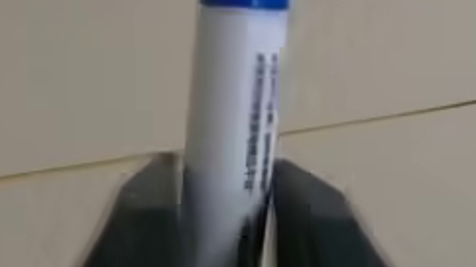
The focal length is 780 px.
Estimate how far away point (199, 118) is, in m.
0.117
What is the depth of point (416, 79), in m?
0.454
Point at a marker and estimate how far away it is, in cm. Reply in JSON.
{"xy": [242, 14], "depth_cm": 11.4}
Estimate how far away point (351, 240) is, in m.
0.103
